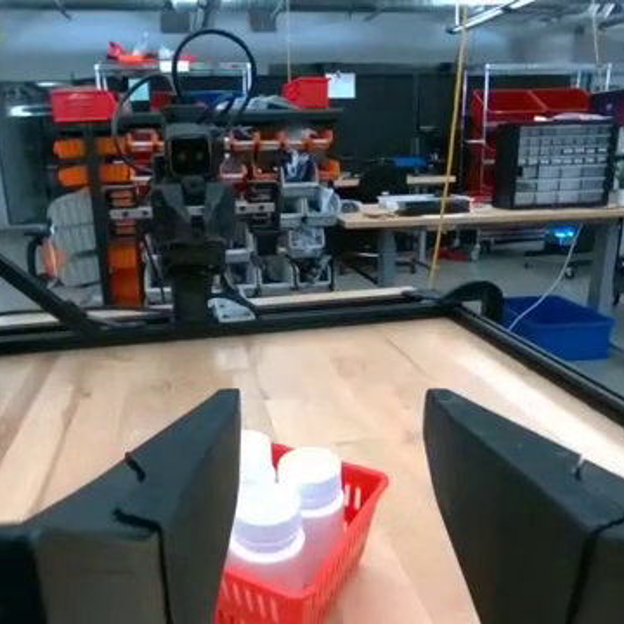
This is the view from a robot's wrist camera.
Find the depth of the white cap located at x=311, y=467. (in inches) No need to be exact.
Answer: It's about 12 in away.
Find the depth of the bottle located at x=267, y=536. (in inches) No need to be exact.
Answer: It's about 11 in away.
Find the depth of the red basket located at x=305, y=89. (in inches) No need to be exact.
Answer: It's about 88 in away.
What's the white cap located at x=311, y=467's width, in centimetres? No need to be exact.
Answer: 3 cm
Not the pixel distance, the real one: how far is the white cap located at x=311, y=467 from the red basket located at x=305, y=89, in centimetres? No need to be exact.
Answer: Around 215 cm.
